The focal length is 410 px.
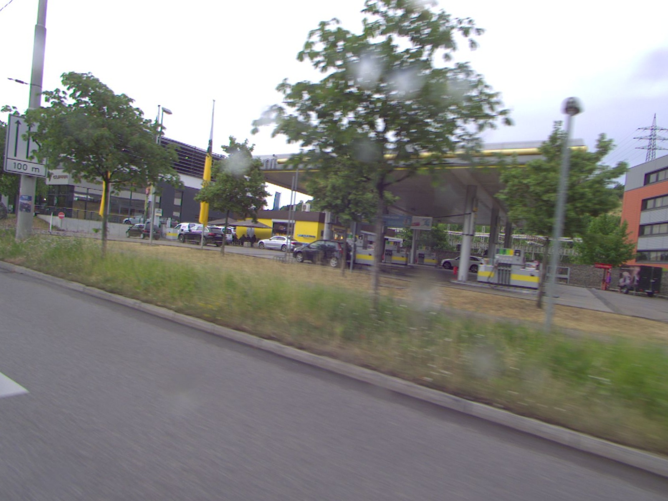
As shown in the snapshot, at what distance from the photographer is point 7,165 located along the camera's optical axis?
1537 centimetres

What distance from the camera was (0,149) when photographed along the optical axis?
17.2 metres

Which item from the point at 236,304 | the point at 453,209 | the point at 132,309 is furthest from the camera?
the point at 453,209

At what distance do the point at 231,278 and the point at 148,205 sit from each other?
17.9m

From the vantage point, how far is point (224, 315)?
7.31 metres

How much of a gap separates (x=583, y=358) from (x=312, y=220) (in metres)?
37.8

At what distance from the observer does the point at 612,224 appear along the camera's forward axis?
41842 millimetres

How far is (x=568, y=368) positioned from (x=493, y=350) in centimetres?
97

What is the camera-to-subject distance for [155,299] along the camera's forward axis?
8.39 meters

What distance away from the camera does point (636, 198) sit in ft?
218

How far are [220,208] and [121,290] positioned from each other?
40.1ft

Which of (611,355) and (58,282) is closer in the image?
(611,355)

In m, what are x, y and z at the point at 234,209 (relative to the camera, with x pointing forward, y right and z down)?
(20.59, -4.91, -1.94)

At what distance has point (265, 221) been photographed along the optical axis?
4667 centimetres

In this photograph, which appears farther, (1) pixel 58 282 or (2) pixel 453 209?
(2) pixel 453 209

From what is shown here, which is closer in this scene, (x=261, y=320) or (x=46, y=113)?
(x=261, y=320)

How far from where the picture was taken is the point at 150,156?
44.3ft

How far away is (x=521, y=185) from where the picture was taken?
12781 mm

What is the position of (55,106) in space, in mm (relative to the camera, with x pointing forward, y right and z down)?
(12203, -7946, -3951)

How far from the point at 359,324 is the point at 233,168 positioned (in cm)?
1480

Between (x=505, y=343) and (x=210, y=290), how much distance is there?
18.4 ft

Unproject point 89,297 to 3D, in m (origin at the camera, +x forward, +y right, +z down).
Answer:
(9.08, -5.28, 0.99)

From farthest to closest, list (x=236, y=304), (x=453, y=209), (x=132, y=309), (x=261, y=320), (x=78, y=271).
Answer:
(x=453, y=209) → (x=78, y=271) → (x=132, y=309) → (x=236, y=304) → (x=261, y=320)
